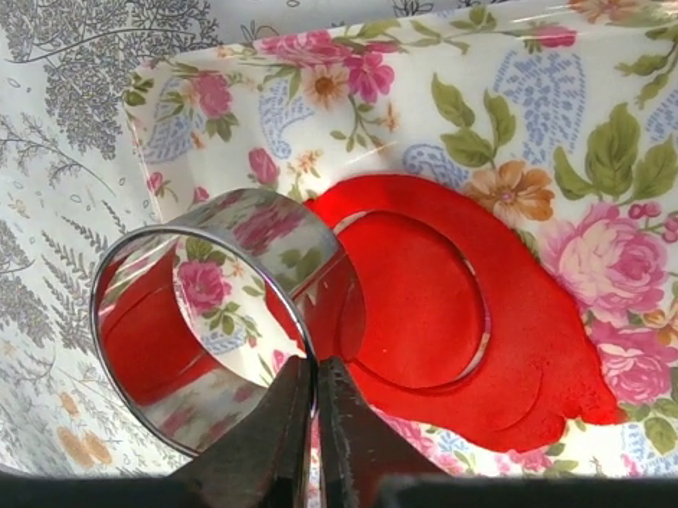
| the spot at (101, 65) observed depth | 25.2 cm. |
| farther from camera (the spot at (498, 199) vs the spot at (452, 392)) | The spot at (452, 392). |
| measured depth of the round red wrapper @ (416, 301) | 20.1 cm. |
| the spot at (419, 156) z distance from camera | 18.5 cm. |
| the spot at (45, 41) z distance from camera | 26.5 cm. |
